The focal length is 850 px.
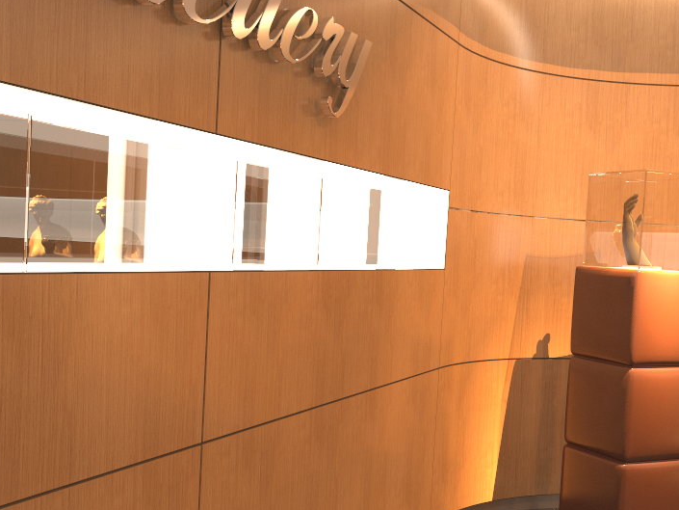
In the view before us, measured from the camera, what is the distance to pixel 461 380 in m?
4.71

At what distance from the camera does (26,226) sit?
6.12 feet

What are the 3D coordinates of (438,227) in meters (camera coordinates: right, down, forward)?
(0.50, -0.14, 4.33)

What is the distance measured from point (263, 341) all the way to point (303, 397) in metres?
0.39

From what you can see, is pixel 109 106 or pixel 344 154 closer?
pixel 109 106

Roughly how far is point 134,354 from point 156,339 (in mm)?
96

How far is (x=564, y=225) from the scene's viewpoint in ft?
17.0

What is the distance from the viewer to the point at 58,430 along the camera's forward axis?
197 centimetres

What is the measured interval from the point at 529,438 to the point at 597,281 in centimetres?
113

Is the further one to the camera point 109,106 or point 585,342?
point 585,342

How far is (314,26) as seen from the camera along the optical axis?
2.90m

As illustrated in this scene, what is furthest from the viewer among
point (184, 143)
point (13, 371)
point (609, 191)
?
point (609, 191)

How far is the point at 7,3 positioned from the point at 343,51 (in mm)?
1516

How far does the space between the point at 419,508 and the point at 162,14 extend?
2932 millimetres

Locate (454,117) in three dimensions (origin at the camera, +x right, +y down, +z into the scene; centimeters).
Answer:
(58, -70, 443)

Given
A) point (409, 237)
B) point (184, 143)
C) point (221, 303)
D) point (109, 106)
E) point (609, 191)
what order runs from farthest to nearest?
1. point (609, 191)
2. point (409, 237)
3. point (221, 303)
4. point (184, 143)
5. point (109, 106)

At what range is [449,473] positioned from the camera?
465 centimetres

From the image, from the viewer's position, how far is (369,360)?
3.62m

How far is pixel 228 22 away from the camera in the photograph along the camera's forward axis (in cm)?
246

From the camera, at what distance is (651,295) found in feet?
14.3

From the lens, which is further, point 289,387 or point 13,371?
point 289,387

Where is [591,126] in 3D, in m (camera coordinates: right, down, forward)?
(1.50, -0.76, 5.20)

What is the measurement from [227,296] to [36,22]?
1.03 m
